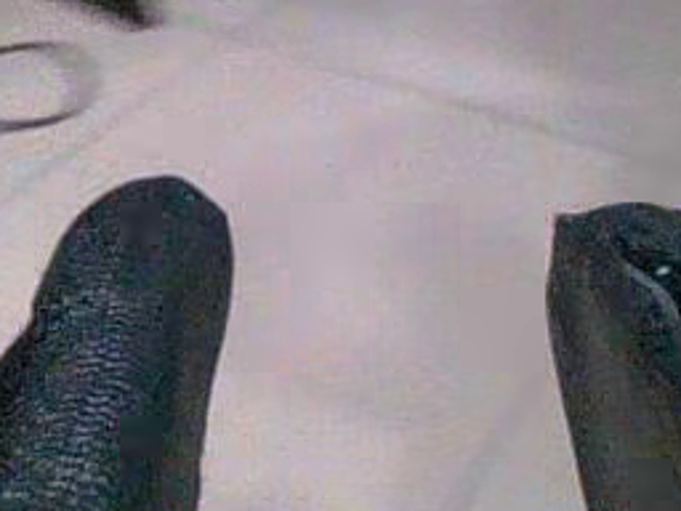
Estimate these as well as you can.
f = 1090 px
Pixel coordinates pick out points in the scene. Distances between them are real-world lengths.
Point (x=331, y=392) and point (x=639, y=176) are 38.5 cm apart.
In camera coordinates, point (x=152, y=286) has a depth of 7.6 cm.
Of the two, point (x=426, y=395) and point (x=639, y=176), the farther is point (x=639, y=176).
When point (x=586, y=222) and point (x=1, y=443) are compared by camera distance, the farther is point (x=586, y=222).
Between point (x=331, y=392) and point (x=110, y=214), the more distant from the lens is point (x=331, y=392).
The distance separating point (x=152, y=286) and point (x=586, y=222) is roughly 4.3 cm.
